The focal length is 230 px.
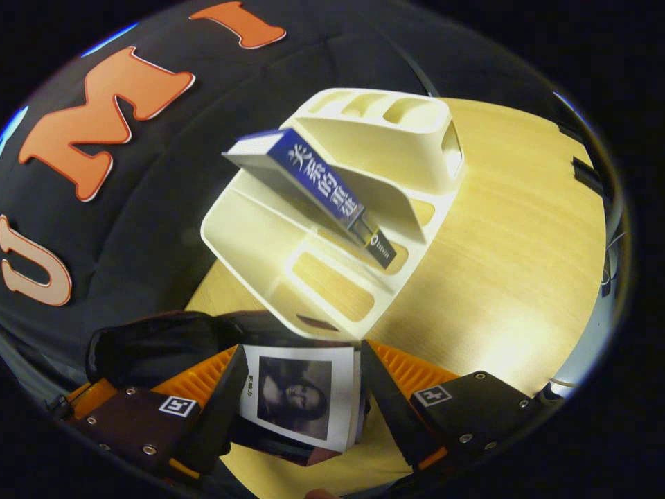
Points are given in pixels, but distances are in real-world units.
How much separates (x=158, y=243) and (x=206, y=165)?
242 mm

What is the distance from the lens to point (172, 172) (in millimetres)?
351

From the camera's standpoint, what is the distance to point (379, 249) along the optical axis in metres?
0.26

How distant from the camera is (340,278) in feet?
1.08

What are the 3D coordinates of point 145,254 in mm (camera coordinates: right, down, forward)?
(-443, 9, 394)

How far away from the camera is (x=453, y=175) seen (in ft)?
0.89

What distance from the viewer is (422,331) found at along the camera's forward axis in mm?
234

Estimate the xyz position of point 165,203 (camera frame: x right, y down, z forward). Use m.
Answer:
(-0.361, -0.121, 0.377)

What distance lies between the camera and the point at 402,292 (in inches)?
10.72

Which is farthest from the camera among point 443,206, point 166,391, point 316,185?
point 443,206

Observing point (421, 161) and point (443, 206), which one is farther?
point (443, 206)

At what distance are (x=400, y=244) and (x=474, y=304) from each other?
13.9 cm

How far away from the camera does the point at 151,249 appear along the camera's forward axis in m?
0.40

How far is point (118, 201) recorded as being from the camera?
28.0cm

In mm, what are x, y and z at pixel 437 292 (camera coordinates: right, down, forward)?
(132, 58, 249)

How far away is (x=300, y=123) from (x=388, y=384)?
38.0cm

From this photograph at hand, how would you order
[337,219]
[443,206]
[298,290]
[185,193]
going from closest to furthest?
[337,219] < [443,206] < [298,290] < [185,193]

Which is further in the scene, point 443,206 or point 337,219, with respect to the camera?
point 443,206

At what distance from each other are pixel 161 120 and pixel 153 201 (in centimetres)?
20.5

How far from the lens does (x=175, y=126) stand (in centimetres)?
29.5

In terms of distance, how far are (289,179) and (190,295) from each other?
616 millimetres

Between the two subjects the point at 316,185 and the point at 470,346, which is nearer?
the point at 316,185

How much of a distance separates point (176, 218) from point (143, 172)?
6.16 inches
